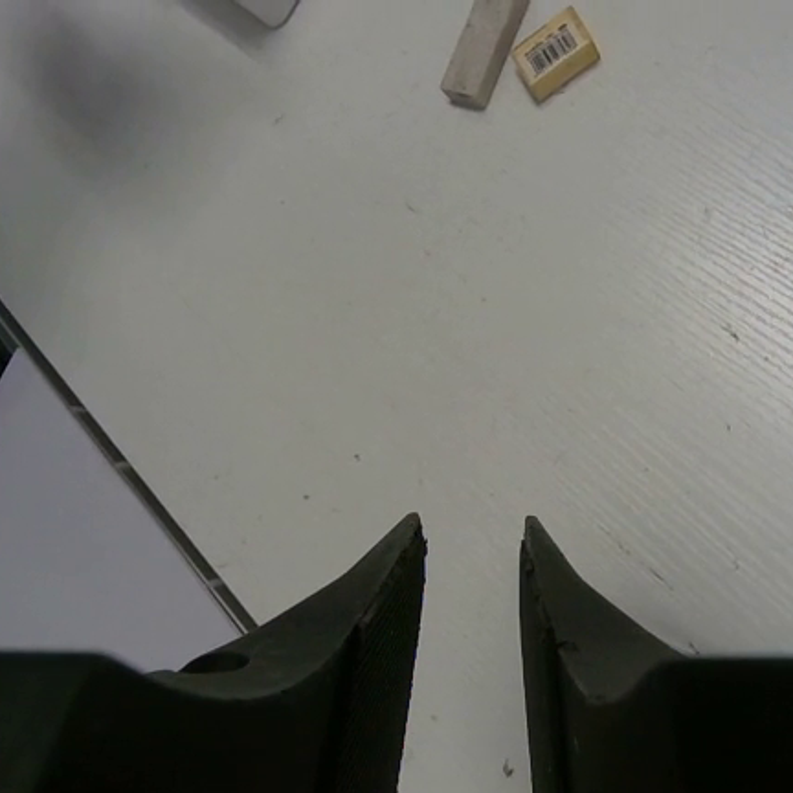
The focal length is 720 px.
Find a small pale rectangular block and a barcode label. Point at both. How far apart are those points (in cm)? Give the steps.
Small pale rectangular block: at (478, 50), depth ~ 32.0 cm
Barcode label: at (560, 44), depth ~ 30.2 cm
Difference across the image ~ 3.6 cm
Depth difference = 32.0 - 30.2 = 1.8 cm
Distance = sqrt(difference across the image**2 + depth difference**2) = sqrt(3.6**2 + 1.8**2) = 4.0 cm
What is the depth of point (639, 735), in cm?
4.4
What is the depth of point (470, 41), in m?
0.322
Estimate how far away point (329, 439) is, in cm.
35.1
